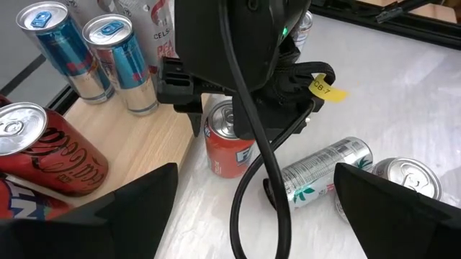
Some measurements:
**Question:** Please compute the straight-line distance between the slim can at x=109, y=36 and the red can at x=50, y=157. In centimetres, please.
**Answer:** 13.6 centimetres

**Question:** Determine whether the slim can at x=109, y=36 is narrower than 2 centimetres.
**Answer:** no

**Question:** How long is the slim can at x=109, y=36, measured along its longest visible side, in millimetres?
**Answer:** 134 millimetres

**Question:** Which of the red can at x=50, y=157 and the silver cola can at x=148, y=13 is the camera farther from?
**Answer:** the silver cola can

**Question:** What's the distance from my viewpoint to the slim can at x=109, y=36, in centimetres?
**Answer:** 24.9 centimetres

